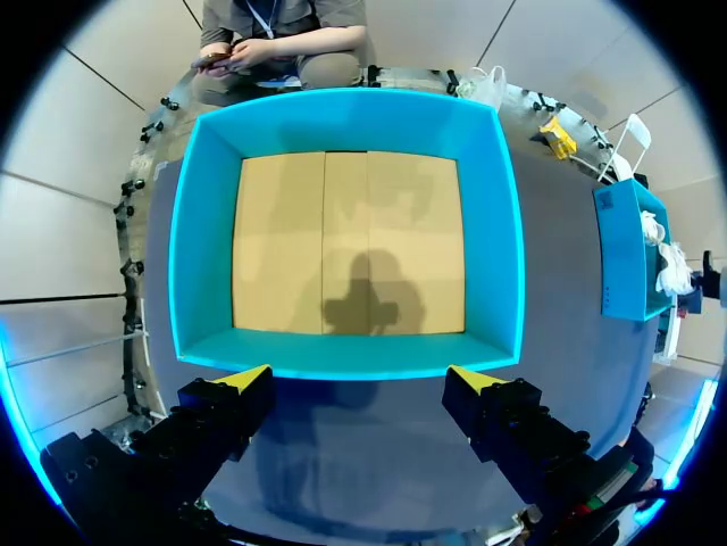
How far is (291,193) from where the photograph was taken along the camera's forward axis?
0.336 meters

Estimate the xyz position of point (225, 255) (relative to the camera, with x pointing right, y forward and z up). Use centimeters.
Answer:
(-20.2, 31.7, 3.4)

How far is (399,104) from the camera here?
0.223 meters

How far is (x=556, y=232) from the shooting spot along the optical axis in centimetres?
34.7

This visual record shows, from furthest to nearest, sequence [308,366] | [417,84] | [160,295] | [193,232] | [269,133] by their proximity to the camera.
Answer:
1. [417,84]
2. [160,295]
3. [269,133]
4. [193,232]
5. [308,366]

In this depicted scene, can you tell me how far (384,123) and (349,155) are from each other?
88 millimetres

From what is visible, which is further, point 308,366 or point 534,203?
point 534,203

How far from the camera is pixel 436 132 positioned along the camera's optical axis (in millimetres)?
272

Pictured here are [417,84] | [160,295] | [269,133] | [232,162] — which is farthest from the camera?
[417,84]

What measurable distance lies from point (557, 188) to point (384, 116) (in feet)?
1.279

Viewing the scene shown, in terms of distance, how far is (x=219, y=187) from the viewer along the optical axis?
285 mm

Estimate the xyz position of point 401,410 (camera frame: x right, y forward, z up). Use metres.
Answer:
(0.065, 0.342, -0.211)

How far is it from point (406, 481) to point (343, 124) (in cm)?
61.5

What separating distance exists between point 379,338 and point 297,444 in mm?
252

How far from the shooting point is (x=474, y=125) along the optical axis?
9.45 inches

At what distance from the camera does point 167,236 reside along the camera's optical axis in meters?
0.340

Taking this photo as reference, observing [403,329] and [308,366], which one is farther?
[403,329]

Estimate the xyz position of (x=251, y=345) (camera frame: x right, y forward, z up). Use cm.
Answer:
(-13.2, 26.0, -8.0)

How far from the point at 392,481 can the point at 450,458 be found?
121 millimetres

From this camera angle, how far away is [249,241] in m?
0.335

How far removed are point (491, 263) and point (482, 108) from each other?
7.55 inches

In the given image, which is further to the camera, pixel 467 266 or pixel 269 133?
pixel 467 266

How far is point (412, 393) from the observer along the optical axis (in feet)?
1.123
